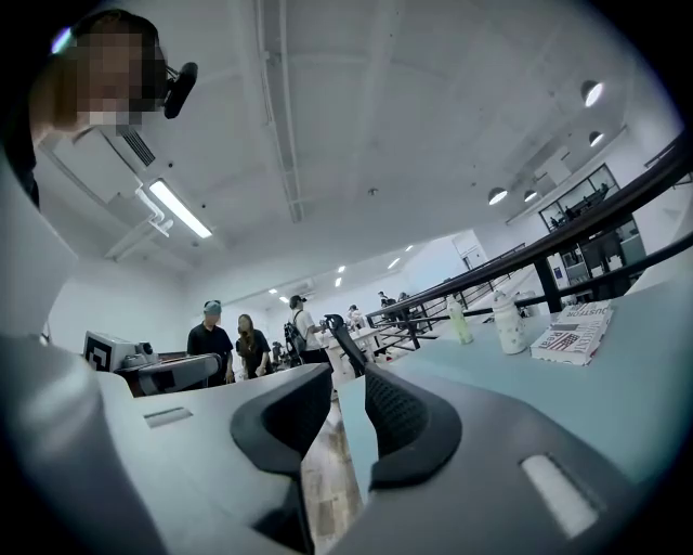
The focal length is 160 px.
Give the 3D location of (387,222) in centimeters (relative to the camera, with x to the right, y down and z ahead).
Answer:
(97.7, -140.8, 369.7)

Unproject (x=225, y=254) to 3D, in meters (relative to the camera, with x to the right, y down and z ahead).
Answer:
(-2.623, -0.616, 3.110)

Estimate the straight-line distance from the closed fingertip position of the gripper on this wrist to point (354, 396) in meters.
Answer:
0.638

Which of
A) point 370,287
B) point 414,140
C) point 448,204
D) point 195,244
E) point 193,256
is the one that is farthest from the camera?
point 370,287

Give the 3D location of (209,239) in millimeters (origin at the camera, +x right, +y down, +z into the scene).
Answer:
(-2729, -869, 2689)

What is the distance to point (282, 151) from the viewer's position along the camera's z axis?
6.238 ft

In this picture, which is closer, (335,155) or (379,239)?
(335,155)

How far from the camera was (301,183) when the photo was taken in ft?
8.858

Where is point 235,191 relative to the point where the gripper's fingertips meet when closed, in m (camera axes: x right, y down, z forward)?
(-1.761, -1.515, 2.047)

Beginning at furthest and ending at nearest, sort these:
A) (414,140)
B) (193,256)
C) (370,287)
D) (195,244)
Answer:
(370,287)
(193,256)
(414,140)
(195,244)

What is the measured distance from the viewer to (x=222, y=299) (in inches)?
116.99

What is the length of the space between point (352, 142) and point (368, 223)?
5.738 feet

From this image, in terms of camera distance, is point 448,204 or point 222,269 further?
point 448,204

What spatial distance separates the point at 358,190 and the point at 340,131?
1446 millimetres

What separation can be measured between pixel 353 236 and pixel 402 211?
1.431 meters

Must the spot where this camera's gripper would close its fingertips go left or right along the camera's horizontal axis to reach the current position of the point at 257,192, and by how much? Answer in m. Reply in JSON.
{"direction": "left", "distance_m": 1.486}

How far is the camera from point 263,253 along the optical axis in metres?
3.238

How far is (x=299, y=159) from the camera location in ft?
7.336

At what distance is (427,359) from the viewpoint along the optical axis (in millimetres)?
668

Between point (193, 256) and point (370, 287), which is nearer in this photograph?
point (193, 256)

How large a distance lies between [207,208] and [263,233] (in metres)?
1.280

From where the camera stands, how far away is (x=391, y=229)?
3711 millimetres

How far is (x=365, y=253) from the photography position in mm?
3595

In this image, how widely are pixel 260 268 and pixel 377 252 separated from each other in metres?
2.557

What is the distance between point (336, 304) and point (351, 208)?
331.1 centimetres

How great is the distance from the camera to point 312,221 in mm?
3458

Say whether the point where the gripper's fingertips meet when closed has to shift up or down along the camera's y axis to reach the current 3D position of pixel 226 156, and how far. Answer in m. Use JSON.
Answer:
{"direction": "up", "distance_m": 1.740}
